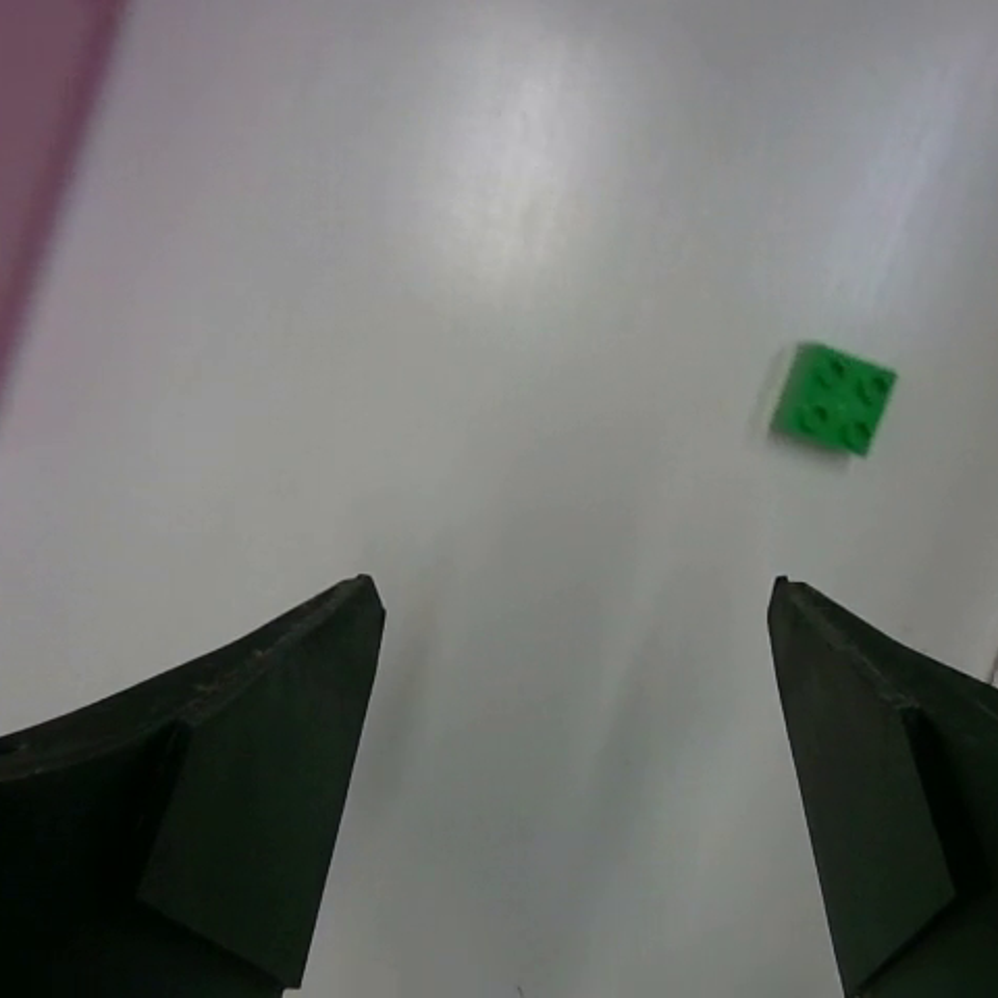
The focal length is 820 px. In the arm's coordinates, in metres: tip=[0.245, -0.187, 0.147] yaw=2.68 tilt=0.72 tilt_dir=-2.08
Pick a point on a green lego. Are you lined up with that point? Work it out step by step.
Green lego: at (834, 400)
Spot straight below the gripper: (569, 491)
Error right in the image ≈ 0.091 m
Error up in the image ≈ 0.032 m
Image right, in the arm's axes = (cos(yaw), sin(yaw)) = (cos(2.68), sin(2.68)) = (-0.895, 0.445)
Image up, in the arm's axes = (-sin(yaw), cos(yaw)) = (-0.445, -0.895)
Move = error right * image right + error up * image up = 0.091 * (-0.895, 0.445) + 0.032 * (-0.445, -0.895) = (-0.096, 0.012) m
Target = tip + move = (0.245, -0.187) + (-0.096, 0.012) = (0.149, -0.175) m
Length of the move = sqrt((-0.096)^2 + 0.012^2) = 0.097 m
Lined up (within 0.02 m)? 0.097 >= 0.02, so no
